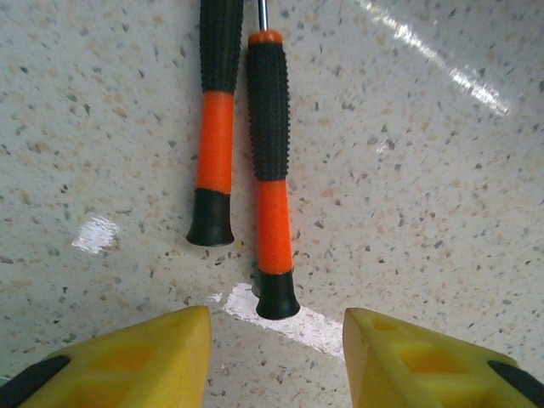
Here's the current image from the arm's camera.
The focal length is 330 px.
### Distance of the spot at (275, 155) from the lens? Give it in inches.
roughly 4.2 inches

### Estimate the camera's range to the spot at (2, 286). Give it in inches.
roughly 4.4 inches

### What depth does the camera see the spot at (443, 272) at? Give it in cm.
roughly 13.8 centimeters

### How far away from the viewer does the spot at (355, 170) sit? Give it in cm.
roughly 12.3 centimeters

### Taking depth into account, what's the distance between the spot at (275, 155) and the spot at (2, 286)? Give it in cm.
roughly 10.2 centimeters

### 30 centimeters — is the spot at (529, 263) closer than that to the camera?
yes

